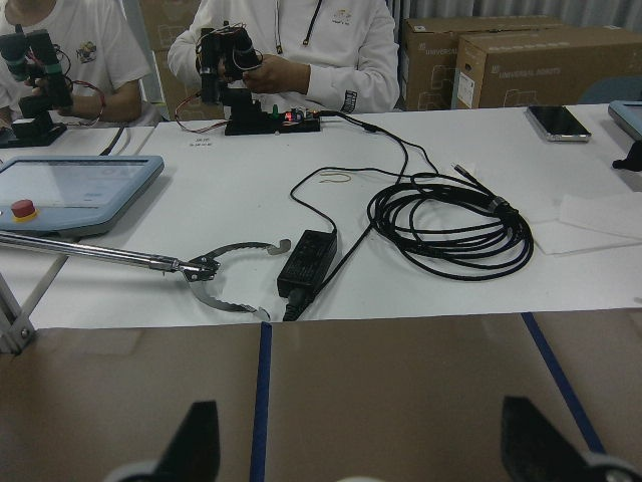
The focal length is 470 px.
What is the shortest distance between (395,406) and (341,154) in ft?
1.936

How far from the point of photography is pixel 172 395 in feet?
1.216

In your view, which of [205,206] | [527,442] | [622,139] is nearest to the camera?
[527,442]

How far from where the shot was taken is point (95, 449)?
336mm

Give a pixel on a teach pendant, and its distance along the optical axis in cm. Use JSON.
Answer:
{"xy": [70, 187], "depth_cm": 74.3}

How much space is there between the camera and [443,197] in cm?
71.7

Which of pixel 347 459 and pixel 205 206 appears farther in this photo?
pixel 205 206

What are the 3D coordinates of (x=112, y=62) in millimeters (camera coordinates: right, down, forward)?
(-573, -486, 1269)

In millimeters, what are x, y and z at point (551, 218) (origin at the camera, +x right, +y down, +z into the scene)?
(329, -33, 674)

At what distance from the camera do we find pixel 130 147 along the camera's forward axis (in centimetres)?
93.0

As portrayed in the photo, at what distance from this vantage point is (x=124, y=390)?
376mm

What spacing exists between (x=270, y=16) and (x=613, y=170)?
876 mm

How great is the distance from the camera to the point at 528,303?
54.4 cm

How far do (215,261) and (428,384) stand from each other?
0.332 meters

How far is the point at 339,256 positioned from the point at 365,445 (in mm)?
317

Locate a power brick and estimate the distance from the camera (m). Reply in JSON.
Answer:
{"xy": [306, 257], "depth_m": 0.577}

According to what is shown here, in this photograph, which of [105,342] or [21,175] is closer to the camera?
[105,342]

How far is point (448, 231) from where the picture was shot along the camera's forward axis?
0.633 m

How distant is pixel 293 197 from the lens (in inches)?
29.55
